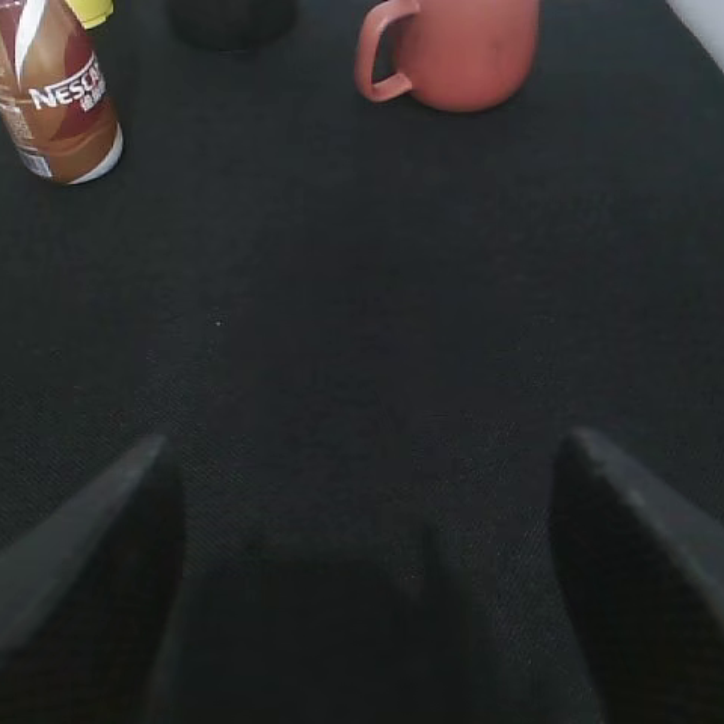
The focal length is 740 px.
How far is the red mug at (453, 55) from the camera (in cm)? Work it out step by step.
Actual size ≈ 9.5 cm
Opposite edges: (356, 55), (534, 55)
Size in the image = 534 − 356 = 178 px
Distance = focal length × actual size ÷ size in the image = 740 × 9.5 ÷ 178 = 39.5 cm
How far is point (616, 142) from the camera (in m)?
0.381
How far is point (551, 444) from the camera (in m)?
0.275
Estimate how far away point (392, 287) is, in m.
0.323
